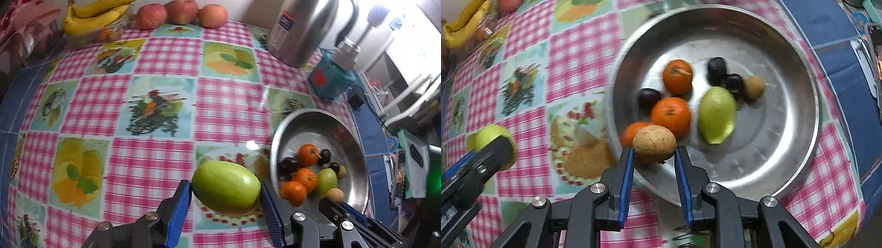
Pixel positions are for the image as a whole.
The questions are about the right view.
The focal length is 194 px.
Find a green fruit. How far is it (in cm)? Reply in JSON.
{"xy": [717, 115], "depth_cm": 16.2}
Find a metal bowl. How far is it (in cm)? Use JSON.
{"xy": [802, 144], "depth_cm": 15.0}
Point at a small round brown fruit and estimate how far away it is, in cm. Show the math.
Location: (655, 143)
Opposite edges: (632, 145), (676, 142)
Span in pixels = √((676 - 632)² + (145 - 142)²) = 44 px
True span ≈ 2.7 cm
Depth = focal length · true span / span in pixels = 194 · 2.7 / 44 = 11.9 cm
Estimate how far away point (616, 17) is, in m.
0.264
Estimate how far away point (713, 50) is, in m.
0.222
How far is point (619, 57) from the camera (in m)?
0.201
